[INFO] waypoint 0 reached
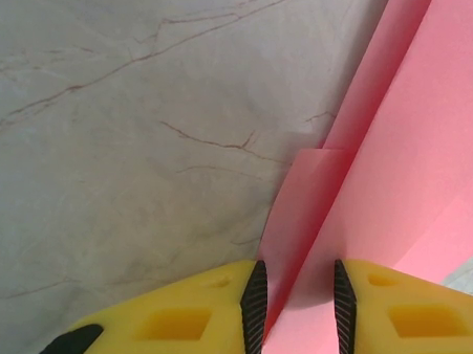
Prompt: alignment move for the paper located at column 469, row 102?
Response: The move is 0.042 m right and 0.033 m up.

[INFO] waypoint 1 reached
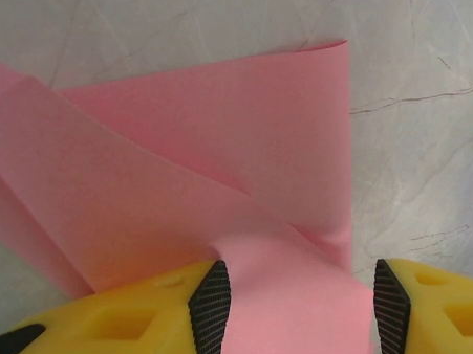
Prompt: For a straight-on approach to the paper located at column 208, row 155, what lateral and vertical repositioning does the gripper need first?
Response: About 0.018 m left and 0.031 m up.

